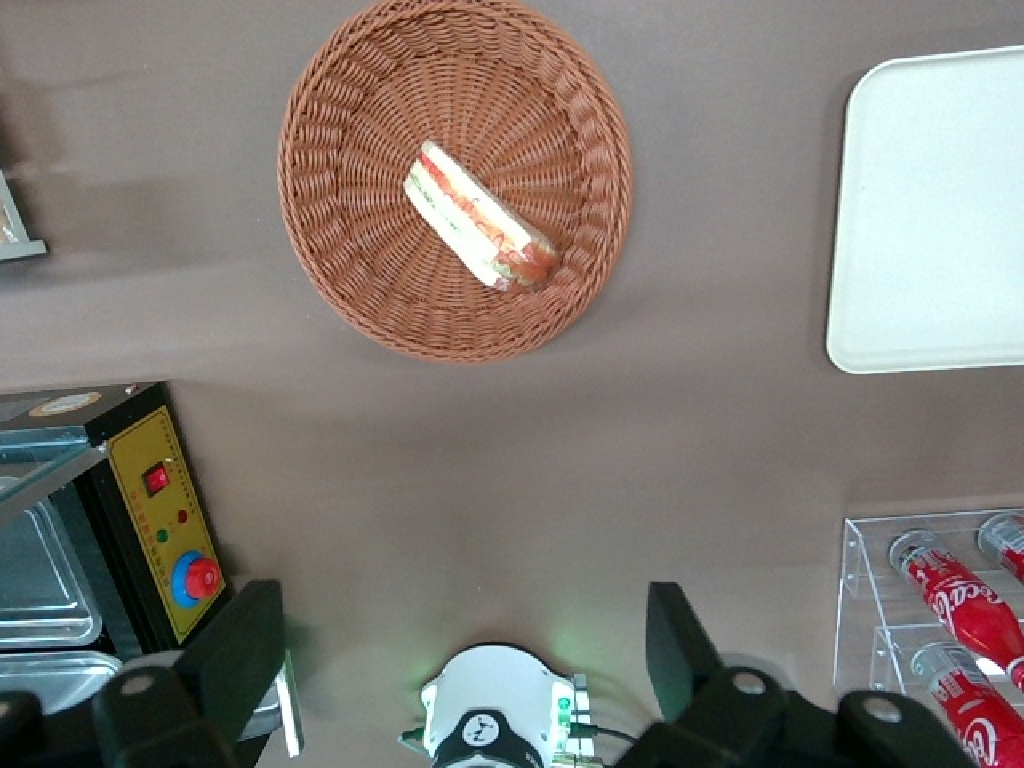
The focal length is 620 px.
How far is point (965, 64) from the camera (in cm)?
49.4
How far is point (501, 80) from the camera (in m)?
0.515
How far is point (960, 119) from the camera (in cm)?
50.8
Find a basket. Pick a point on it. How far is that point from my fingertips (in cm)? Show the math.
Where the fingertips would meet: at (470, 591), depth ≈ 16.3 cm
Basket: at (482, 79), depth ≈ 51.7 cm
Ahead = object depth - fingertip depth = 51.7 - 16.3 = 35.4 cm
Right of the fingertips ≈ -1.6 cm
Down from the fingertips ≈ -31.4 cm
Straight-line distance = sqrt(ahead^2 + right^2 + down^2) = sqrt(35.4^2 + (-1.6)^2 + (-31.4)^2) = 47.3 cm
